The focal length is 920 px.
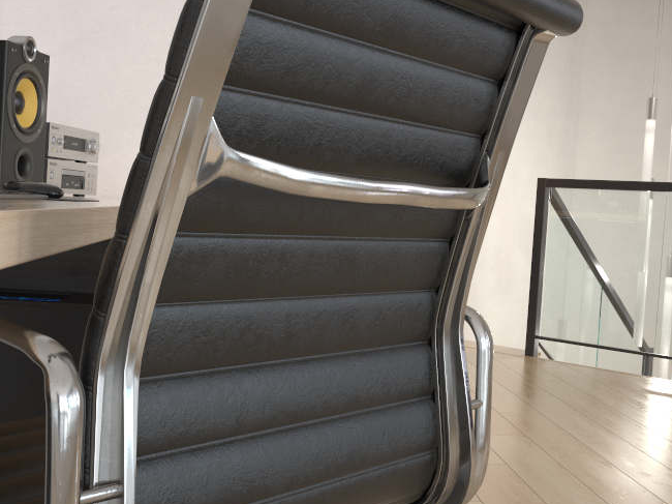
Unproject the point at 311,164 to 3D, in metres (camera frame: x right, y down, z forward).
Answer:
(-0.02, -0.07, 0.77)

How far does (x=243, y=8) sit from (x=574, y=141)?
7.27 m

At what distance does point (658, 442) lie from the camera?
3314 millimetres

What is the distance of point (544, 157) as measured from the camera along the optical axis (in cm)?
718

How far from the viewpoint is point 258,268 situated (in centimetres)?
77

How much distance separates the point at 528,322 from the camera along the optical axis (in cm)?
518

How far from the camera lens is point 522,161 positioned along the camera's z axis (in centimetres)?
692

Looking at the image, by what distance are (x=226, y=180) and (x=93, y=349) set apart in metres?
0.16

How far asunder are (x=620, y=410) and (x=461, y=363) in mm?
3072

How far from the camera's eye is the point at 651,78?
7644mm

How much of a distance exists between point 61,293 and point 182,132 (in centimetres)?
159

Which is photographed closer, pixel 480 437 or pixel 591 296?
pixel 480 437

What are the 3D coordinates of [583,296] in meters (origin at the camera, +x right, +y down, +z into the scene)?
(1.34, 0.24, 5.00)

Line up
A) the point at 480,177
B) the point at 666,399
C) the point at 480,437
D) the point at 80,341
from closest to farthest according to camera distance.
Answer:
the point at 480,177
the point at 480,437
the point at 80,341
the point at 666,399

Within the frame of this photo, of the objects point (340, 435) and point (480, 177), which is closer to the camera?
point (340, 435)

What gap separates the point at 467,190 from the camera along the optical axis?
2.81 feet

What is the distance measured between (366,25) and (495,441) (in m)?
2.61

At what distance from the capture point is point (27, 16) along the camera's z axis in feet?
8.91

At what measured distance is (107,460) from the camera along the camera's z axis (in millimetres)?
654

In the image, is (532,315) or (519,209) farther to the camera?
(519,209)

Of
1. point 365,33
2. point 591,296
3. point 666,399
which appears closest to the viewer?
point 365,33

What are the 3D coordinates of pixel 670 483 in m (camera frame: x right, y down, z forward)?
(1.01, 0.70, 2.79)

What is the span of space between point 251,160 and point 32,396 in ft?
4.77
